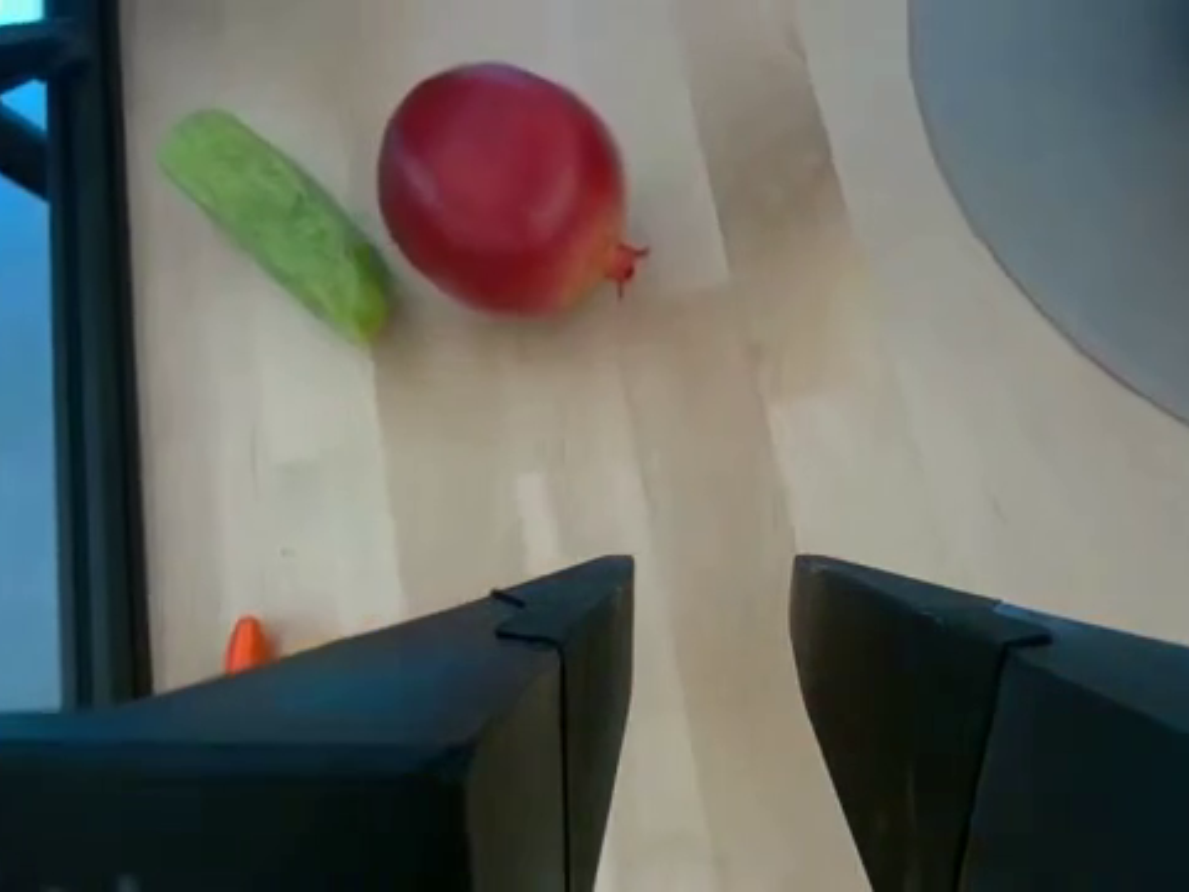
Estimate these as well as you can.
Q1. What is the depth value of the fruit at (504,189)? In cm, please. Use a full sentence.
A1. The camera sees the fruit at (504,189) at a depth of 24.6 centimetres.

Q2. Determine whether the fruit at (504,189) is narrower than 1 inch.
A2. Nope.

